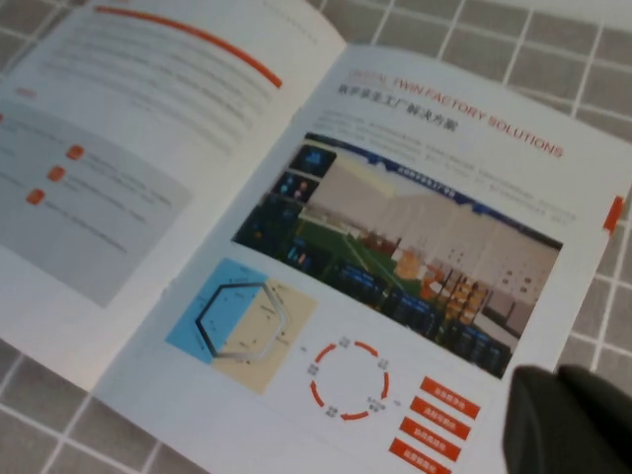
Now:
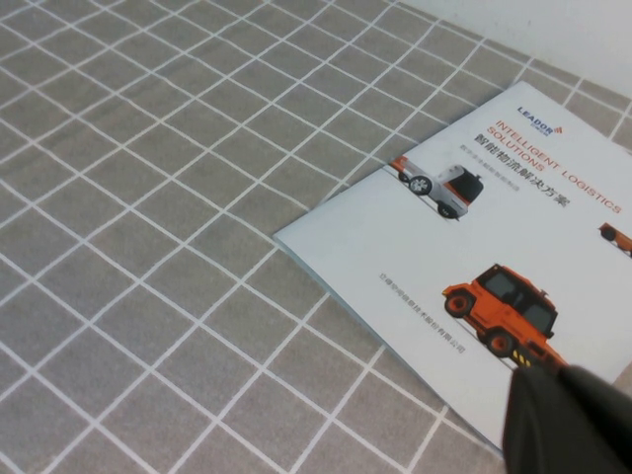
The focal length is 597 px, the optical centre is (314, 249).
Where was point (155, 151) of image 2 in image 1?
out of view
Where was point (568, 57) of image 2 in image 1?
out of view
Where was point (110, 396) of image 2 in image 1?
out of view
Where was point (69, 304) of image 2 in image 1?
out of view
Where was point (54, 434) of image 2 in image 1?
out of view
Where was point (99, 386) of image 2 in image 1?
out of view
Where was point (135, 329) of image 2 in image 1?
out of view
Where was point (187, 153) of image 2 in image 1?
out of view
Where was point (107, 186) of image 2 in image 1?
out of view
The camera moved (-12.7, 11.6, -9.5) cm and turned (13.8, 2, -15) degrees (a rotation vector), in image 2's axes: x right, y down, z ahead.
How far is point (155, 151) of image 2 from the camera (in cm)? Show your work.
Match in image 1: out of view, so can't triangulate
Depth ≈ 44.9 cm
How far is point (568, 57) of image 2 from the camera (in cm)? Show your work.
Match in image 1: out of view, so can't triangulate
Depth ≈ 56.7 cm
